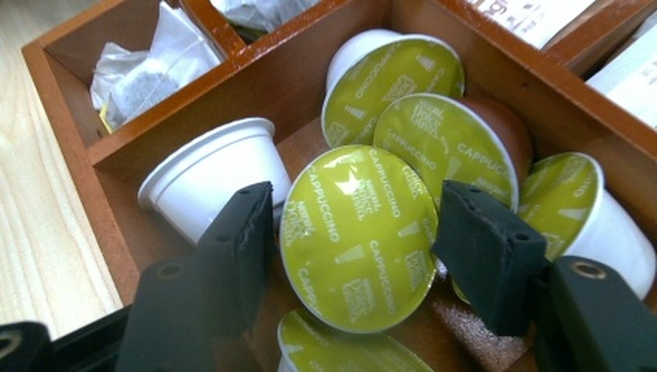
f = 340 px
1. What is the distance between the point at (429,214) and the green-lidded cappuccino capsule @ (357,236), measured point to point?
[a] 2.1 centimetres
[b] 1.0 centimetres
[a]
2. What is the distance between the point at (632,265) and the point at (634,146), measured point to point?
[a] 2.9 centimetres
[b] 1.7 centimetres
[a]
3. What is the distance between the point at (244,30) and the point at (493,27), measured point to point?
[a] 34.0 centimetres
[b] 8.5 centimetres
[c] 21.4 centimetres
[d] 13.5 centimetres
[b]
